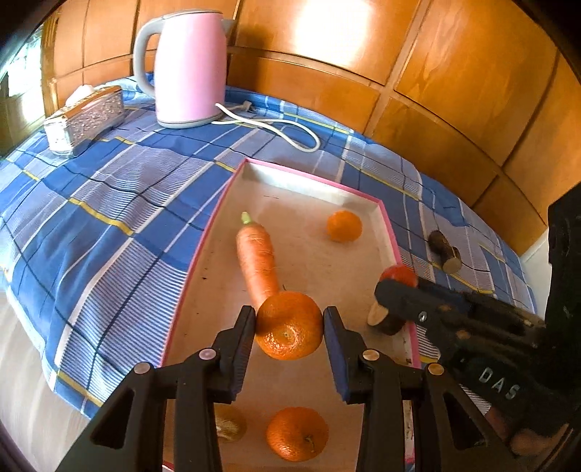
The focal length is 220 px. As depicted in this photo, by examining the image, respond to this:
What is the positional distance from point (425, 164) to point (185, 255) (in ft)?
1.818

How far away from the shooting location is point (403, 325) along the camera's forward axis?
0.579 feet

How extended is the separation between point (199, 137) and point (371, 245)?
315 millimetres

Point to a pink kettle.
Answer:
(189, 69)

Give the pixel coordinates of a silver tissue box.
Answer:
(85, 120)

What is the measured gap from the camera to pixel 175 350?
4.84 inches

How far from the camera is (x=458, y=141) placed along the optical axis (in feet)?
1.225

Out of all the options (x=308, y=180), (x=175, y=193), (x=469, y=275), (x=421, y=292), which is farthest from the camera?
(x=469, y=275)

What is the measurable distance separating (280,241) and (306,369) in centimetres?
12.2

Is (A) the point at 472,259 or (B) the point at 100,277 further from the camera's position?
(A) the point at 472,259

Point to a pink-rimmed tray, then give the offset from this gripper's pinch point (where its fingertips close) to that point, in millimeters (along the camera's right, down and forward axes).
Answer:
[214, 225], offset (-64, -58, 54)

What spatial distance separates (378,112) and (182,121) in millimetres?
414

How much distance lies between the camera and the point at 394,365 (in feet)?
0.223

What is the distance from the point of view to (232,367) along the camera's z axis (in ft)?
0.235

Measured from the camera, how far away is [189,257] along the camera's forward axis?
18.8cm

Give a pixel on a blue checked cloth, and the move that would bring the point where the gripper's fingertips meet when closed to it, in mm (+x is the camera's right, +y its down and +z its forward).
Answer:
[120, 203], offset (-192, -91, 67)

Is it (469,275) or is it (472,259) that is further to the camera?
(472,259)

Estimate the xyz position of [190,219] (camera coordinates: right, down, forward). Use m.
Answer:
(-0.101, -0.034, 0.212)

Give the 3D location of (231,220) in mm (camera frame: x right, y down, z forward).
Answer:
(-57, -32, 214)

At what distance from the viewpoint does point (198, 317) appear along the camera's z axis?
0.501 feet

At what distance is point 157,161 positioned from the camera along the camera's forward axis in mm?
257
